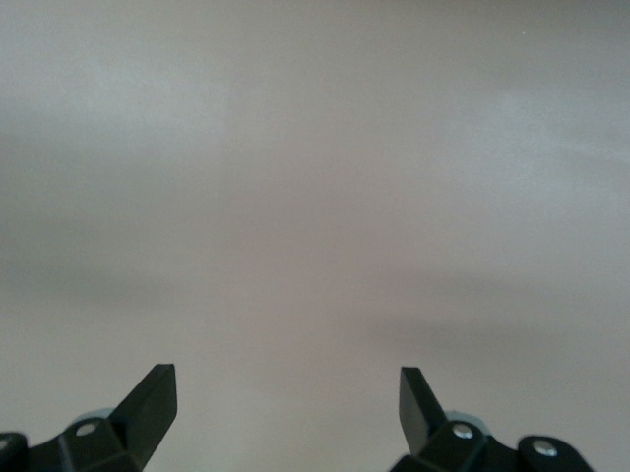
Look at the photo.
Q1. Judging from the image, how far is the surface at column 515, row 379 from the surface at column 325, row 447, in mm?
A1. ~305 millimetres

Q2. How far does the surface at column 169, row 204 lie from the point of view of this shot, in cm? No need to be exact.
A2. ~52 centimetres

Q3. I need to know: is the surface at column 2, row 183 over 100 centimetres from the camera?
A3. nope

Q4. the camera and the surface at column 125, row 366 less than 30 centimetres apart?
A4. nope

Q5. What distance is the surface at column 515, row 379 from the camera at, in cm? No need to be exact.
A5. ~56 centimetres

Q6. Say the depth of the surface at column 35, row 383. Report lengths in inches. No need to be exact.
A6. ~22 inches

